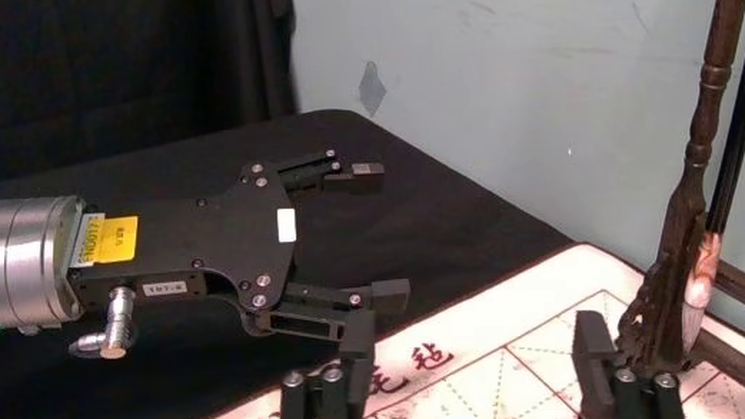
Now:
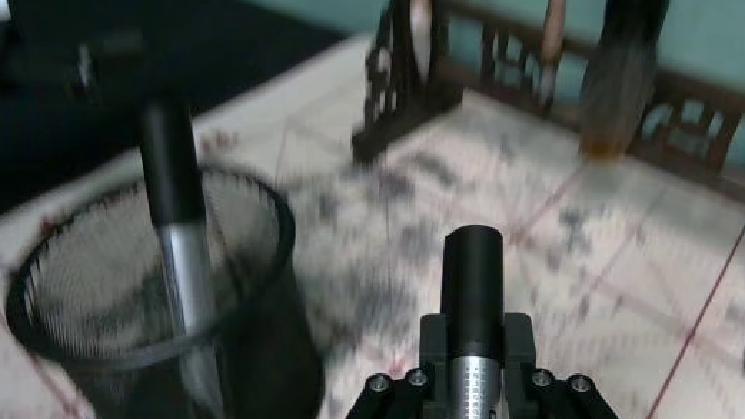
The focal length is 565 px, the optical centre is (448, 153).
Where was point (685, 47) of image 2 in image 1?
out of view
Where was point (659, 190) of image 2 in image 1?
out of view
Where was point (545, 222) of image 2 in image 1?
out of view
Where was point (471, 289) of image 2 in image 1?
out of view
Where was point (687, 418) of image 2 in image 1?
out of view
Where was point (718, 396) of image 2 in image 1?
out of view
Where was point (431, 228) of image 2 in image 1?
out of view
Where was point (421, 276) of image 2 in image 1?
out of view
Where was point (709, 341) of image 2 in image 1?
out of view
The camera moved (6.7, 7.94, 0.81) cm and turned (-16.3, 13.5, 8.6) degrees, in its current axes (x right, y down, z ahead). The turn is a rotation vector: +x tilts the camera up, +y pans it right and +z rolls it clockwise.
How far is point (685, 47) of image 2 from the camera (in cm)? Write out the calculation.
Same point in image 1: out of view, so can't triangulate
Depth by eye: about 36.4 cm
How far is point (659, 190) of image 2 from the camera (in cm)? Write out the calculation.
Same point in image 1: out of view, so can't triangulate
Depth by eye: about 29.7 cm
